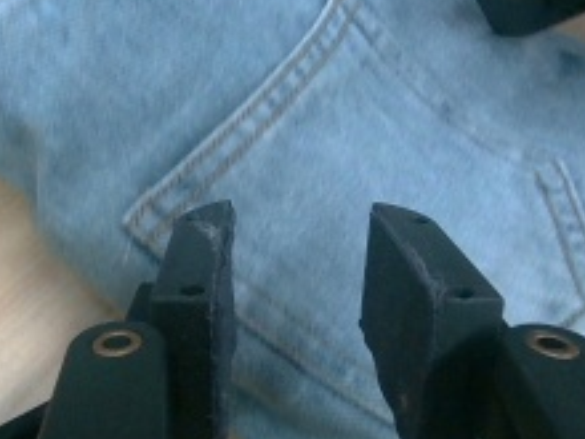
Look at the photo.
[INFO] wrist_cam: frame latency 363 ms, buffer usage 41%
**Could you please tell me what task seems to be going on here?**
Possibly handling or folding clothing

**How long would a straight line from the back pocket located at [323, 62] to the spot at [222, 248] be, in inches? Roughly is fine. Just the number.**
3

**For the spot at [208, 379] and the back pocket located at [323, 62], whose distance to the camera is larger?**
back pocket located at [323, 62]

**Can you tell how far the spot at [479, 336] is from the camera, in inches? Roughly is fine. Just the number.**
3

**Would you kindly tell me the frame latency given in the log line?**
363 ms

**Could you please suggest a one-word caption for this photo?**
Denim

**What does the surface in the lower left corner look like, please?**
Pale, light wood-like surface

